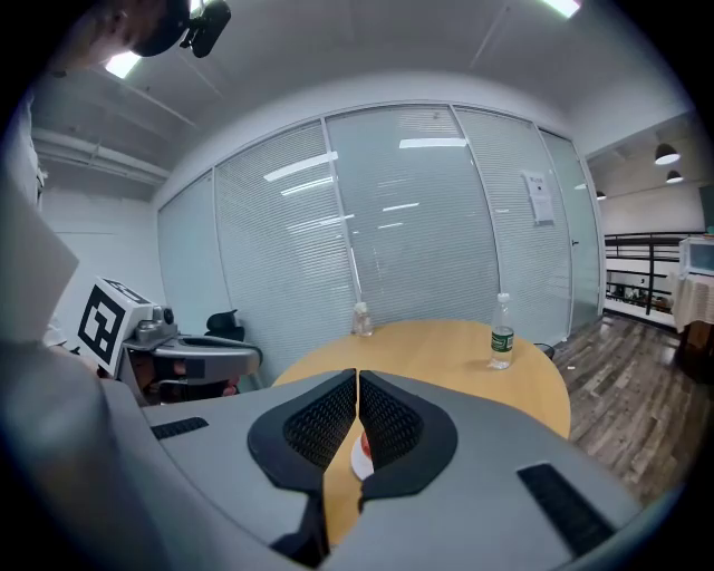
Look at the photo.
- depth reading for the spot at (295, 146) (centimetres): 102.7
- larger camera distance the spot at (368, 405) or the spot at (488, 282): spot at (488, 282)
- the spot at (320, 341) camera depth (centimetres): 116.8
